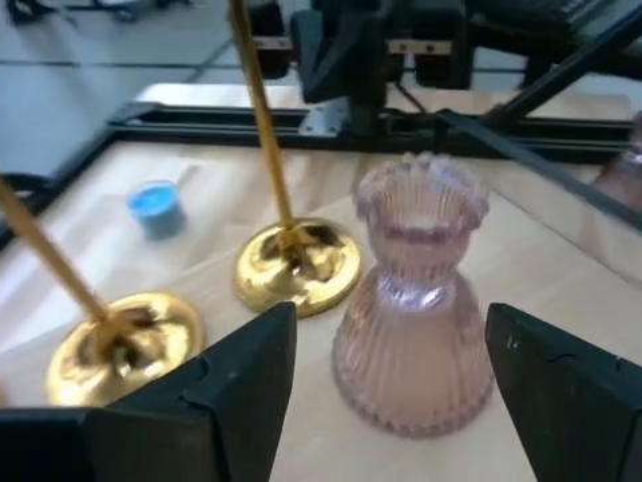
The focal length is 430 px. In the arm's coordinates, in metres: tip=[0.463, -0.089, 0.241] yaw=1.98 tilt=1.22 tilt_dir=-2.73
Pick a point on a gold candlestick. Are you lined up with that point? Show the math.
Gold candlestick: at (298, 265)
Spot straight below the gripper: (385, 450)
Gap right in the picture ≈ -0.038 m
Gap up in the picture ≈ 0.085 m
Picture right, in the arm's axes = (cos(yaw), sin(yaw)) = (cos(1.98), sin(1.98)) = (-0.398, 0.917)
Picture up, in the arm's axes = (-sin(yaw), cos(yaw)) = (-0.917, -0.398)
Move = gap right × picture right + gap up × picture up = -0.038 × (-0.398, 0.917) + 0.085 × (-0.917, -0.398) = (-0.063, -0.069) m
Goal = tip + move = (0.463, -0.089) + (-0.063, -0.069) = (0.400, -0.158) m
Length of the move = √((-0.063)² + (-0.069)²) = 0.093 m
Lined up (within 0.02 m)? 0.093 ≥ 0.02, so no
